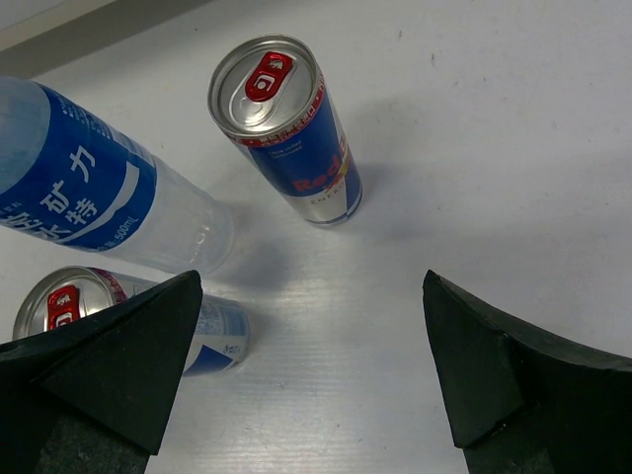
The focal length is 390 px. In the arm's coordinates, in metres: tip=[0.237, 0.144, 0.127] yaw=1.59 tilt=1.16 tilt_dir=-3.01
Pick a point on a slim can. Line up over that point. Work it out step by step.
Slim can: pixel (286, 128)
Spot straight below the gripper: (366, 310)
Gap right in the picture ≈ -0.009 m
Gap up in the picture ≈ 0.064 m
Picture right, in the arm's axes = (cos(yaw), sin(yaw)) = (cos(1.59), sin(1.59)) = (-0.019, 1.000)
Picture up, in the arm's axes = (-sin(yaw), cos(yaw)) = (-1.000, -0.019)
Move = gap right × picture right + gap up × picture up = -0.009 × (-0.019, 1.000) + 0.064 × (-1.000, -0.019) = (-0.064, -0.010) m
Target = tip + move = (0.237, 0.144) + (-0.064, -0.010) = (0.173, 0.134) m
Distance to move = √((-0.064)² + (-0.010)²) = 0.065 m
Lined up before the move (within 0.02 m)? 0.065 ≥ 0.02, so no
